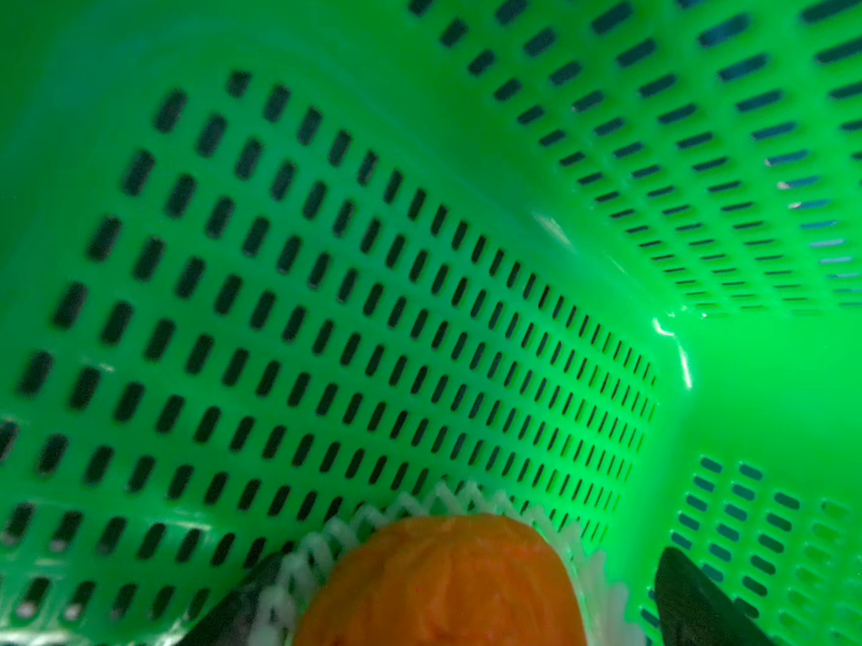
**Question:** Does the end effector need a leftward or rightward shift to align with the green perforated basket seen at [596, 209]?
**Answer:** Right

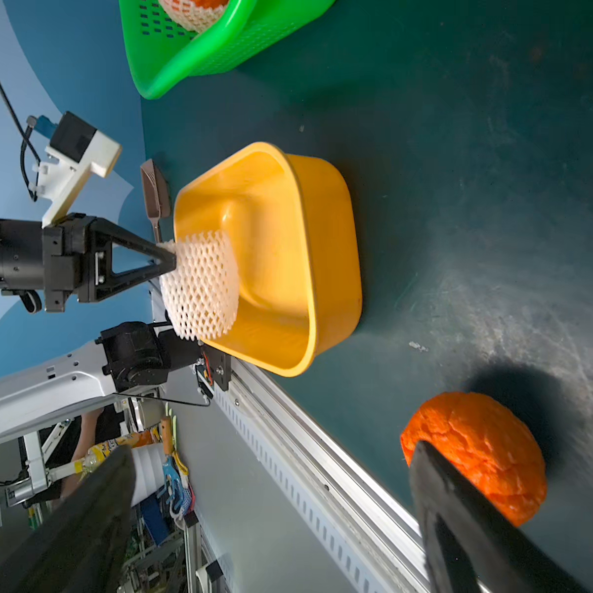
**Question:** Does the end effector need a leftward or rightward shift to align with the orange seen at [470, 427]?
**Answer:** Right

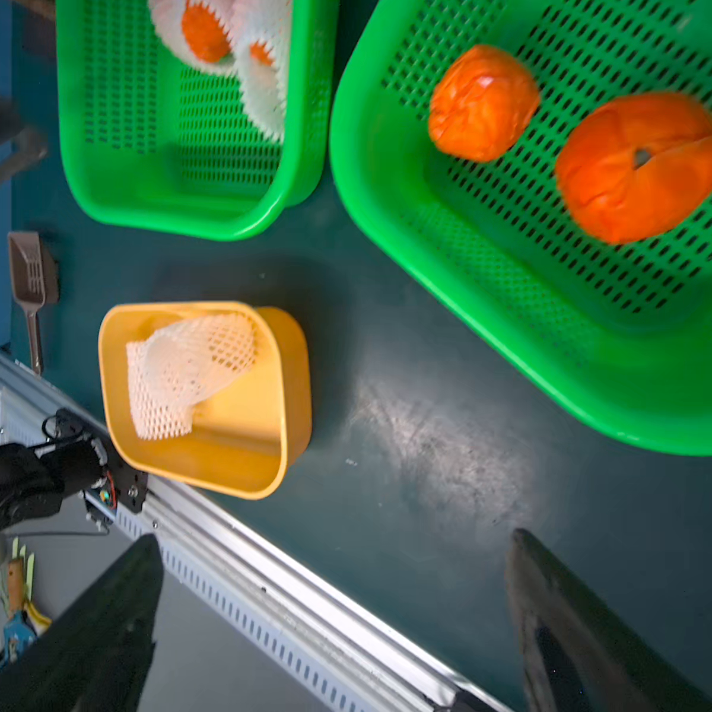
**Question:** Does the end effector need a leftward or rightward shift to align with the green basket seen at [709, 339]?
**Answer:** Right

